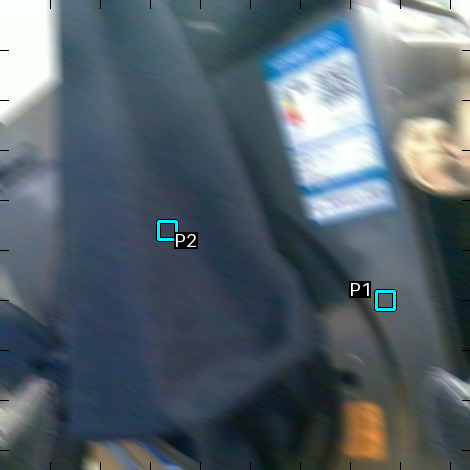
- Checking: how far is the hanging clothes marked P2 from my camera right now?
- 29.5 cm
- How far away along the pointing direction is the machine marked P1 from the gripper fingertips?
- 22.1 cm
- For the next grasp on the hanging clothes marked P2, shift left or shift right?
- left
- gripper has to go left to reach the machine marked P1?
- no
